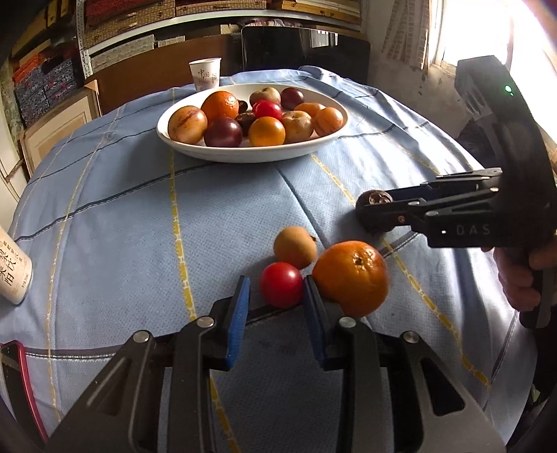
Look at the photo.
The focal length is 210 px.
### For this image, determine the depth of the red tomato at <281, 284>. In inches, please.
4.4

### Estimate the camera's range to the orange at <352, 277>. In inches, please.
4.1

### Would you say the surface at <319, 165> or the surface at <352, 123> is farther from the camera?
surface at <352, 123>

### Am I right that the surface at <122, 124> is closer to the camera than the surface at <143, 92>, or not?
yes

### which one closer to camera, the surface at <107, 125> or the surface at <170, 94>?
surface at <107, 125>

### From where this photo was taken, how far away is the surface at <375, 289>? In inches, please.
4.0

